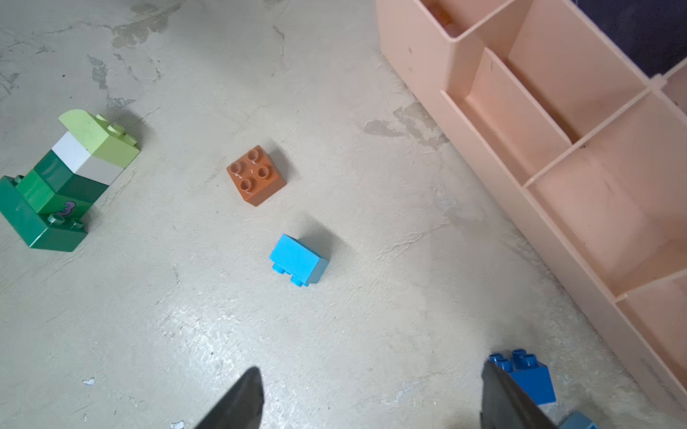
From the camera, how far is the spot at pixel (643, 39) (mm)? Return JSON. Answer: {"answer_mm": 197}
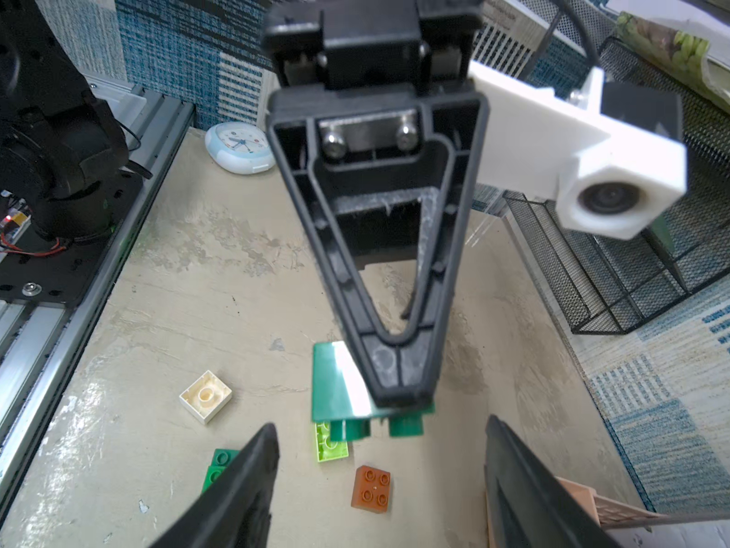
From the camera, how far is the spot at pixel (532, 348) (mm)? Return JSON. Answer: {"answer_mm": 537}
